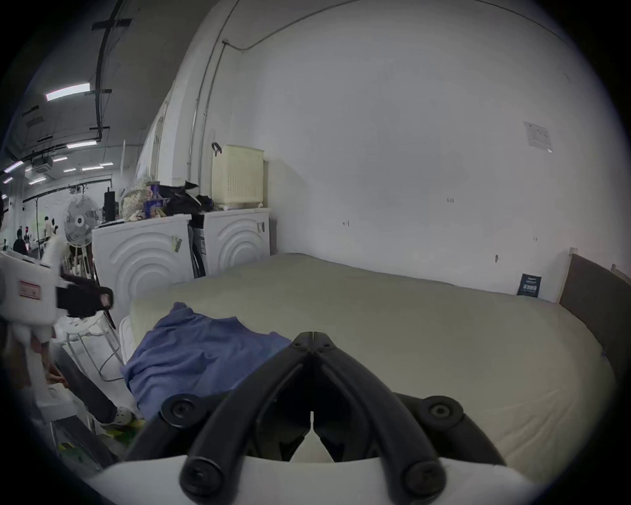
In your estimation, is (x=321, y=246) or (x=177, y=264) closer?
(x=177, y=264)

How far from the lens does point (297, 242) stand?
146.8cm

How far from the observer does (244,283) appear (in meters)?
0.840

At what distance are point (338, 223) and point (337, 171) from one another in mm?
355

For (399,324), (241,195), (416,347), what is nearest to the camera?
(416,347)

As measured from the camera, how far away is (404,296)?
0.755 metres

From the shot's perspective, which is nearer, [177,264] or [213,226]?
[177,264]

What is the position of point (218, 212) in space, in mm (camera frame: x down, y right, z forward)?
(-246, -589, 1027)

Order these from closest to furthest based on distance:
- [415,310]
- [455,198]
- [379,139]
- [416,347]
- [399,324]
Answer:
[416,347] < [399,324] < [415,310] < [455,198] < [379,139]

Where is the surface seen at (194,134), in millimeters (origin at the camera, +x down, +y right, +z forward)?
(-1213, -1241, 1407)

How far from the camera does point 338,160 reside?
1153 millimetres

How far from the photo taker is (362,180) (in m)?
1.098

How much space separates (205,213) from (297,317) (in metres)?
0.808

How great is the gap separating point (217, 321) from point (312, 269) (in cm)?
66.1

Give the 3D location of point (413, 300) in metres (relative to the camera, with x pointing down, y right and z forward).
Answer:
(0.204, 0.419, 0.708)

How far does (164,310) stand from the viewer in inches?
20.53

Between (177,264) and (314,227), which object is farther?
(314,227)

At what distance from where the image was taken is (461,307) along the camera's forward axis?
0.616 m

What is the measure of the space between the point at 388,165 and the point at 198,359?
1243 mm

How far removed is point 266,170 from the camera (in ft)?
4.984

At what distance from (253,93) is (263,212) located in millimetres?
1402

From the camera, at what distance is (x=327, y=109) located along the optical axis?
1.096 meters

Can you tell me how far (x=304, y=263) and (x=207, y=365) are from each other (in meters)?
0.883
